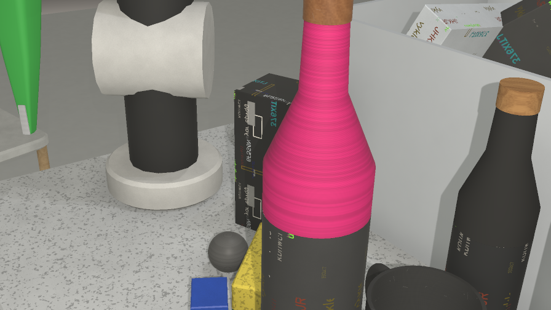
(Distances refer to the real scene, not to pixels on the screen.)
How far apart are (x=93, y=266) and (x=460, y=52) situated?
0.399 meters

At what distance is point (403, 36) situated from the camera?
590mm

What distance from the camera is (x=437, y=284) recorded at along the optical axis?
506 millimetres

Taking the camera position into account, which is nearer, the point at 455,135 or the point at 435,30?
the point at 455,135

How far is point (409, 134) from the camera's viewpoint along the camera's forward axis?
616 mm

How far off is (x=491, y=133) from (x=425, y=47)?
137 millimetres

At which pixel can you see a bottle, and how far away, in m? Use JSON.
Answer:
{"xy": [500, 201], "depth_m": 0.462}

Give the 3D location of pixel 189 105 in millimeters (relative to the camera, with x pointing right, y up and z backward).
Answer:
(-97, 55, -718)

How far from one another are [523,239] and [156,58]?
392mm

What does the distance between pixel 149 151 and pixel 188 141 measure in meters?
0.045

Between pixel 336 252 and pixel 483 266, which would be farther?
pixel 483 266

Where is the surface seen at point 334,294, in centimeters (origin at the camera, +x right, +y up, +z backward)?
(4.0, -9.6, -43.9)

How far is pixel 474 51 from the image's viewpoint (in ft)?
2.223

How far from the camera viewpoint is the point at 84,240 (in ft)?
2.199

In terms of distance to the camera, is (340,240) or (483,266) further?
(483,266)

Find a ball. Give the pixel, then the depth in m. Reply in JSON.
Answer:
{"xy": [227, 251], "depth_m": 0.604}

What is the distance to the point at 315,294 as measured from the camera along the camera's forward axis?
43.6 cm

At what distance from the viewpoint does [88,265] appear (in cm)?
63.3

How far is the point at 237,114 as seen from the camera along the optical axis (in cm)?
64.5
